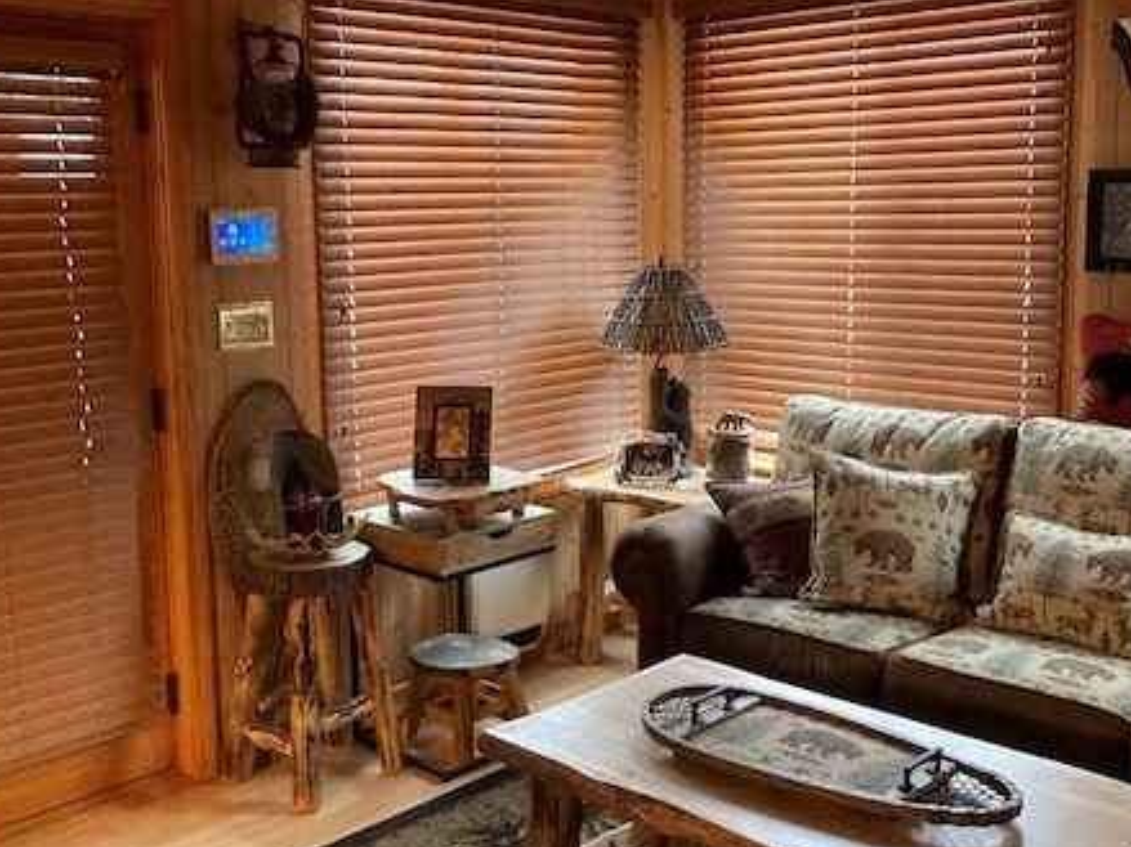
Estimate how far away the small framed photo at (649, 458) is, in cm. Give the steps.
Edge pixels: (617, 458), (683, 458)
True span: about 21.4 cm
Span in pixels = 683 - 617 = 66 px
Focal length: about 1280 px
Depth = focal length * true span / span in pixels = 1280 * 21.4 / 66 = 415.0 cm
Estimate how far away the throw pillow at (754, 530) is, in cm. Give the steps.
Edge pixels: (761, 482), (761, 596)
True span: about 31.5 cm
Span in pixels = 596 - 482 = 114 px
Depth = focal length * true span / span in pixels = 1280 * 31.5 / 114 = 353.7 cm
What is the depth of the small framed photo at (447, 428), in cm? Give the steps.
Edge pixels: (452, 384), (452, 484)
True span: about 29.3 cm
Span in pixels = 484 - 384 = 100 px
Depth = focal length * true span / span in pixels = 1280 * 29.3 / 100 = 375.0 cm
